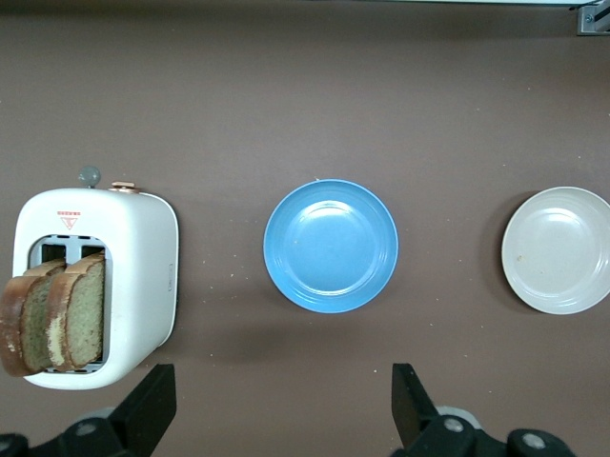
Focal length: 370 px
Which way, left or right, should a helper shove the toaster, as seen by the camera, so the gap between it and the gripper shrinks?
right
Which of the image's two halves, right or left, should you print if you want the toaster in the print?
left
